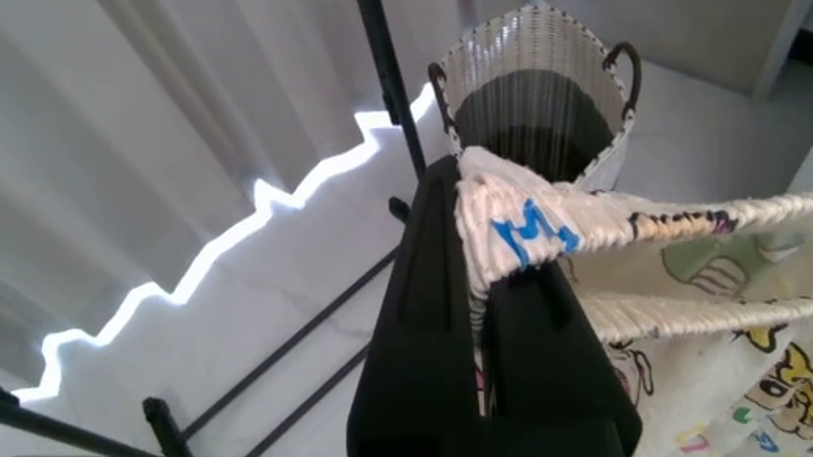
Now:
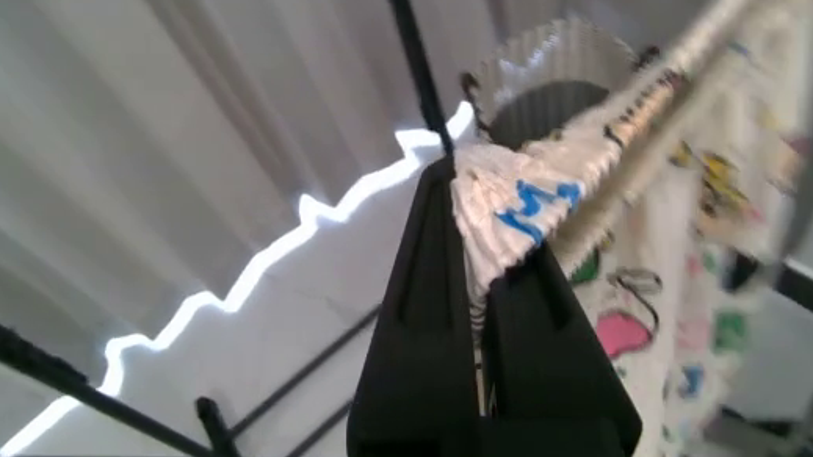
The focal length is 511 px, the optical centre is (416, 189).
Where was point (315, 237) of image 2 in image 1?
[269, 224]
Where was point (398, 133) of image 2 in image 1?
[357, 115]
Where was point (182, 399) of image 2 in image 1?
[129, 399]
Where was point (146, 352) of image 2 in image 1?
[86, 348]
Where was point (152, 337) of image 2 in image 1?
[93, 332]
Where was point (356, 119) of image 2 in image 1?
[313, 102]
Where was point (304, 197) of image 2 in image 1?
[259, 183]
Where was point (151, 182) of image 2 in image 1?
[88, 170]
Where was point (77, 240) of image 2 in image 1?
[4, 234]
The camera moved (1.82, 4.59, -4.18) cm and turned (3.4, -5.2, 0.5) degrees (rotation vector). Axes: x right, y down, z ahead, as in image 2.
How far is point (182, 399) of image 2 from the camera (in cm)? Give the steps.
In image 1: (129, 399)
Lens distortion: small
With the camera's turn undone = (129, 399) rotated by (-3.4, 5.2, -0.5) degrees = (183, 427)
Disparity in y = 427 - 399 = 28 px
Pixels from centre = 427 - 189 = 238 px
Depth = (focal length * move down - pixels from centre * move ahead) / disparity = (511 * 4.59 - 238 * (-4.18)) / 28 = (2345.49 - (-994.84)) / 28 = 3340.33 / 28 = 119.3 cm
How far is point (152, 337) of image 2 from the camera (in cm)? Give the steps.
In image 1: (93, 332)
Lens distortion: small
With the camera's turn undone = (93, 332) rotated by (-3.4, 5.2, -0.5) degrees = (151, 360)
Disparity in y = 360 - 337 = 23 px
Pixels from centre = 360 - 189 = 171 px
Depth = (focal length * move down - pixels from centre * move ahead) / disparity = (511 * 4.59 - 171 * (-4.18)) / 23 = (2345.49 - (-714.78)) / 23 = 3060.27 / 23 = 133.1 cm
